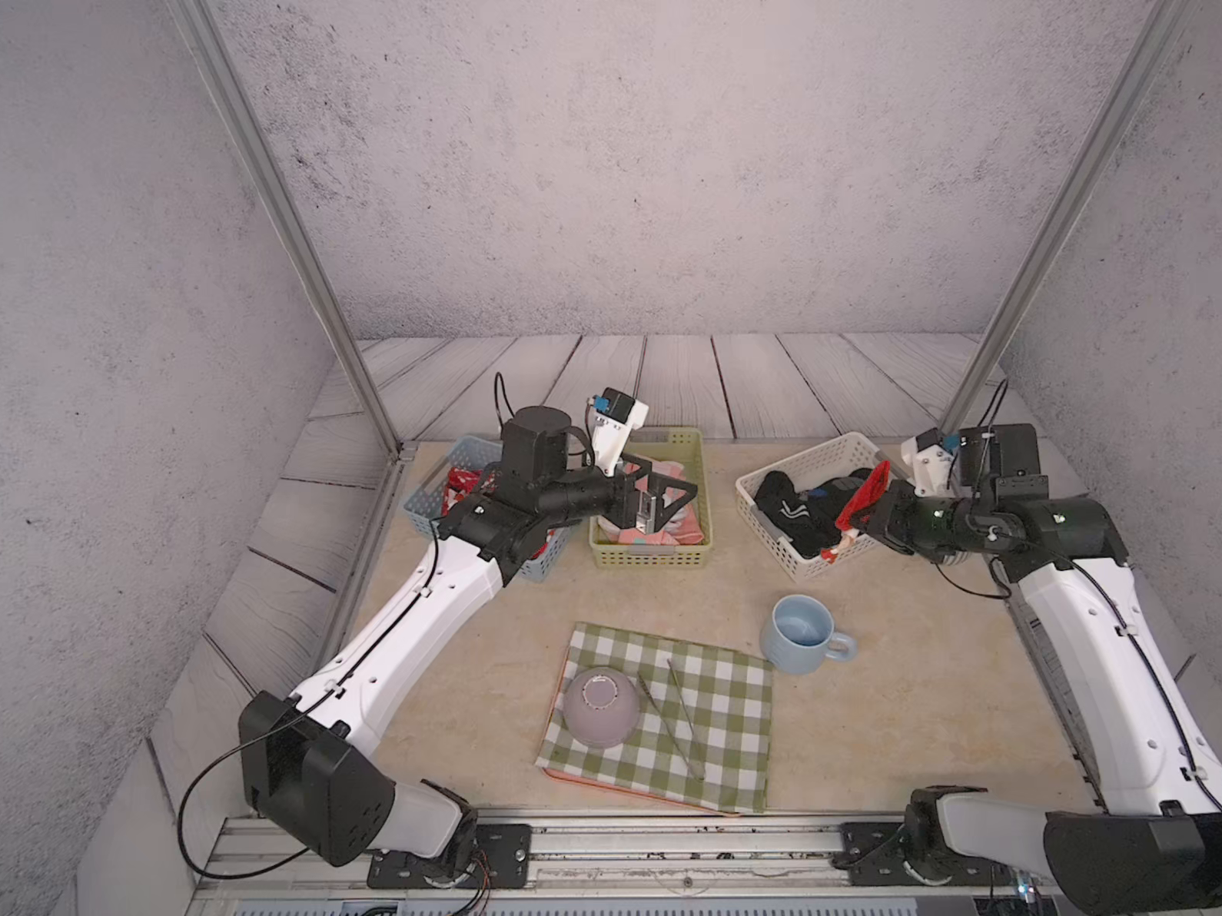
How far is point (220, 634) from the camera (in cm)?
75.0
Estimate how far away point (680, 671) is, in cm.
90.6
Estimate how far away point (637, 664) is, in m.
0.919
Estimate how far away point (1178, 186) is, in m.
0.724
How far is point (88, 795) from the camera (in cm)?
57.8
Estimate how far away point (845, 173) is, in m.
0.870
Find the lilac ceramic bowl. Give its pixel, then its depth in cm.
(601, 705), 80.7 cm
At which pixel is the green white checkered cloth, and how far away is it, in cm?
(701, 735), 84.3 cm
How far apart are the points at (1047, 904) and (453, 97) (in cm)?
128.7
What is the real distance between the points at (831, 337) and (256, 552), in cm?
101.7
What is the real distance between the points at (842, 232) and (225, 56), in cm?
89.5
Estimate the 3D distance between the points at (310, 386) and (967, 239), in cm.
111.3
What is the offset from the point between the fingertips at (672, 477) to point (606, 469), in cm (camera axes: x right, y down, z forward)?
-7.8, -0.8, -7.5
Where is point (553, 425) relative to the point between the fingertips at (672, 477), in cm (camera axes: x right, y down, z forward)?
-12.6, -4.9, -14.8
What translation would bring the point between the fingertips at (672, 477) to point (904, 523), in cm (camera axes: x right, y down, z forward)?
24.9, 5.2, -7.7
